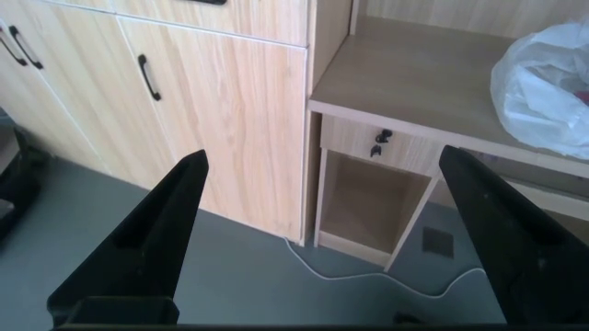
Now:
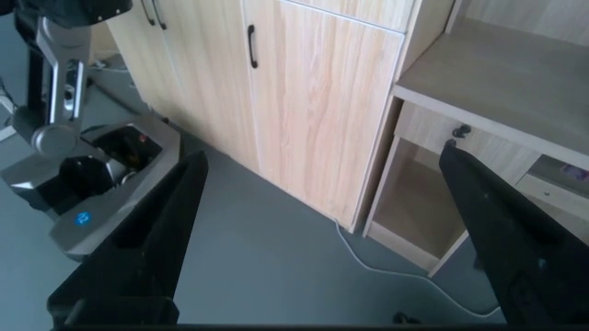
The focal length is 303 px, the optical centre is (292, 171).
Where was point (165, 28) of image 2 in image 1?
[40, 67]
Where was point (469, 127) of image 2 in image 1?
[390, 131]
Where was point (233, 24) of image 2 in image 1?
[120, 55]
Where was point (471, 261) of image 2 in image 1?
[419, 247]
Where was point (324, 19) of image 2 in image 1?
[219, 41]
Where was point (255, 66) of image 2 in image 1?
[158, 98]
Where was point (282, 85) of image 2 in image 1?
[193, 114]
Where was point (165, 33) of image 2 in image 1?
[42, 73]
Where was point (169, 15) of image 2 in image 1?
[41, 52]
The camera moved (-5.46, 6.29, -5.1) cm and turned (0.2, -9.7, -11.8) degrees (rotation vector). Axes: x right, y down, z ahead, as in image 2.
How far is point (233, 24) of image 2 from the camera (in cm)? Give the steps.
Match in image 1: (120, 55)
Lens distortion: small
Corrected for the turn = (120, 55) rotated by (-0.2, 9.7, 11.8) degrees = (207, 39)
Parallax in x = 207 - 233 = -26 px
Pixels from centre = 207 - 292 = -85 px
Depth = (focal length * move right - pixels from centre * move ahead) / parallax = (303 * (-5.46) - (-85) * (-5.1)) / (-26) = (-1654.38 - 433.5) / (-26) = -2087.88 / (-26) = 80.3 cm
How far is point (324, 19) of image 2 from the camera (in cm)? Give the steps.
Match in image 1: (219, 41)
Lens distortion: small
Corrected for the turn = (219, 41) rotated by (-0.2, 9.7, 11.8) degrees = (299, 38)
Parallax in x = 299 - 324 = -25 px
Pixels from centre = 299 - 292 = 7 px
Depth = (focal length * move right - pixels from centre * move ahead) / parallax = (303 * (-5.46) - 7 * (-5.1)) / (-25) = (-1654.38 - (-35.7)) / (-25) = -1618.68 / (-25) = 64.7 cm
